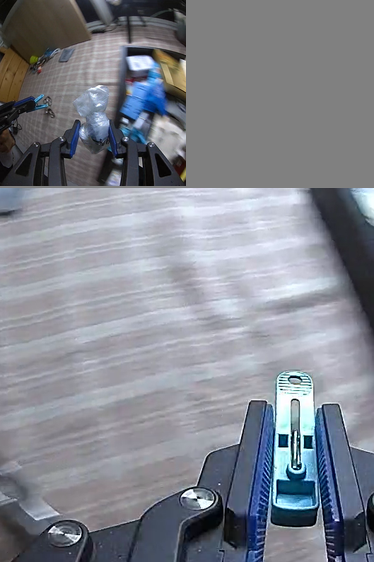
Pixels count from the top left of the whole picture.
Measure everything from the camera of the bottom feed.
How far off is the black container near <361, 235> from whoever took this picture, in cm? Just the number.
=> 26.8
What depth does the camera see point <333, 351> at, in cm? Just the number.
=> 27.4
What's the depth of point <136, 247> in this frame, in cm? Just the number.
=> 28.0
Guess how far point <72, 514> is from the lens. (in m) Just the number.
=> 0.222
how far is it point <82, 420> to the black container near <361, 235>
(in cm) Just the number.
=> 21.5
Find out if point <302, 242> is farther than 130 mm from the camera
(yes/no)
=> yes
